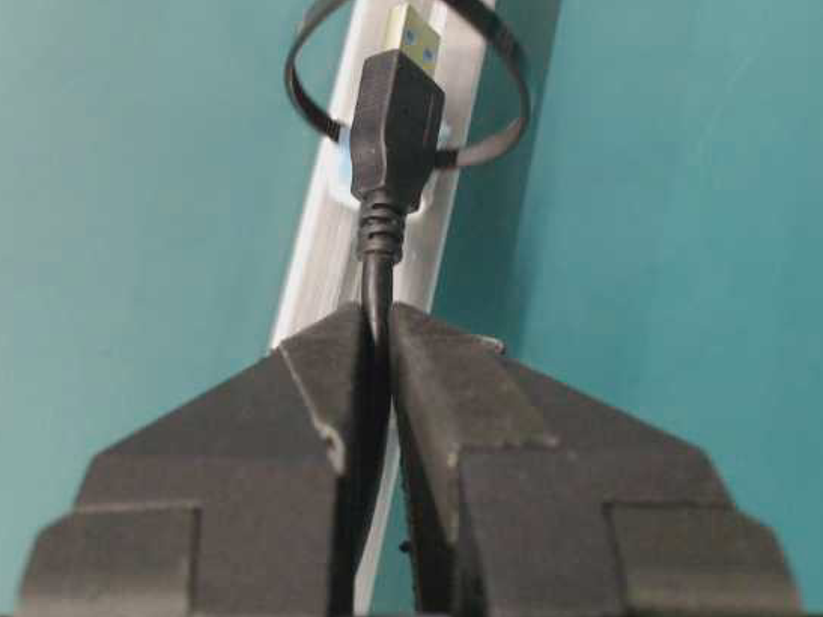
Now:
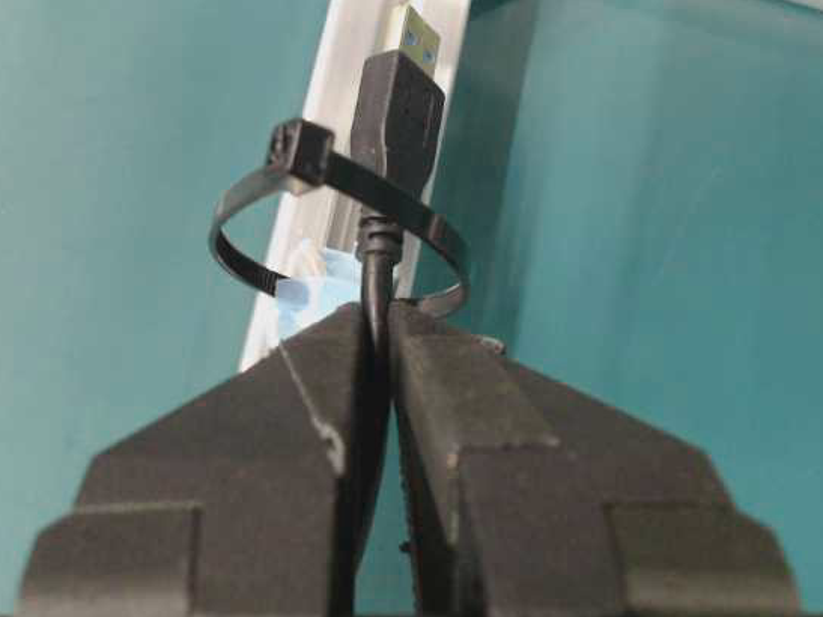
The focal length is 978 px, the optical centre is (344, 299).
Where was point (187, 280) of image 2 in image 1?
[247, 151]
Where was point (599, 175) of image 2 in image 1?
[639, 60]
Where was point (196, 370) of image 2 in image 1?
[256, 234]
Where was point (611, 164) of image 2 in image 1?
[651, 51]
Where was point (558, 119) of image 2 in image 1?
[600, 8]
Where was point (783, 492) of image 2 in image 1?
[815, 359]
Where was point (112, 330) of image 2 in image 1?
[176, 195]
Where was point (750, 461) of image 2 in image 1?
[783, 329]
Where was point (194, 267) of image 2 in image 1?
[254, 139]
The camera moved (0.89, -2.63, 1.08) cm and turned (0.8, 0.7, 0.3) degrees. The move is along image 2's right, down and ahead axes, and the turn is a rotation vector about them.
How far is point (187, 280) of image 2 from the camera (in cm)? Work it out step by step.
In image 1: (247, 151)
Lens distortion: small
Without the rotation = (247, 151) rotated by (-0.8, -0.7, -0.3) degrees = (234, 165)
Disparity in y = 165 − 280 = -115 px
Pixels from centre = 165 − 299 = -134 px
Depth = (focal length × move down − pixels from centre × move ahead) ÷ disparity = (978 × (-2.63) − (-134) × 1.08) ÷ (-115) = (-2572.14 − (-144.72)) ÷ (-115) = -2427.42 ÷ (-115) = 21.1 cm
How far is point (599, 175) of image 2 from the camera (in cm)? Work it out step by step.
In image 1: (639, 60)
Lens distortion: small
Without the rotation = (639, 60) rotated by (-0.8, -0.7, -0.3) degrees = (624, 74)
Disparity in y = 74 − 175 = -101 px
Pixels from centre = 74 − 299 = -225 px
Depth = (focal length × move down − pixels from centre × move ahead) ÷ disparity = (978 × (-2.63) − (-225) × 1.08) ÷ (-101) = (-2572.14 − (-243)) ÷ (-101) = -2329.14 ÷ (-101) = 23.1 cm
